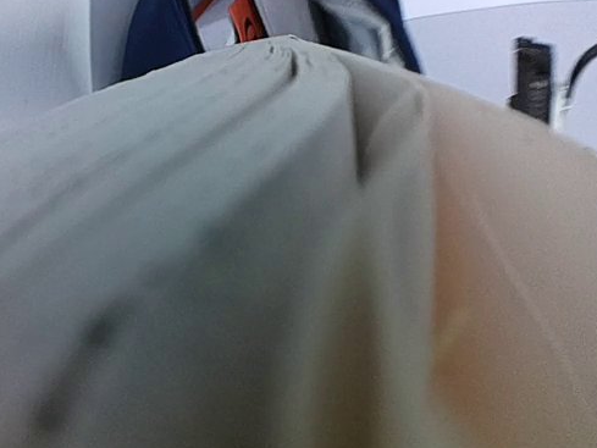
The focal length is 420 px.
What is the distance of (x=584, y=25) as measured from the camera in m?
0.695

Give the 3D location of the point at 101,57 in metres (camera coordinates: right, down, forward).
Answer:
(-0.128, -0.112, 0.240)

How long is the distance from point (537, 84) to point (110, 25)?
276 millimetres

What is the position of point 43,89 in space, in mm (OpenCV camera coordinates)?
(-138, -76, 190)

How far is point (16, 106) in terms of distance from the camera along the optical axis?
6.78 inches

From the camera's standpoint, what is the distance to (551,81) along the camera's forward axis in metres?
0.192

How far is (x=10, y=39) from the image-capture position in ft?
0.551

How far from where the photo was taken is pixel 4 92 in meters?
0.165

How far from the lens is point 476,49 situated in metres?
0.772

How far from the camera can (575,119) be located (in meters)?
0.694

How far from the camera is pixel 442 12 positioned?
0.798 meters

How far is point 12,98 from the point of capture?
170 mm

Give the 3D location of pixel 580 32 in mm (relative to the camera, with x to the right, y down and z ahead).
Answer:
(618, -412, 698)
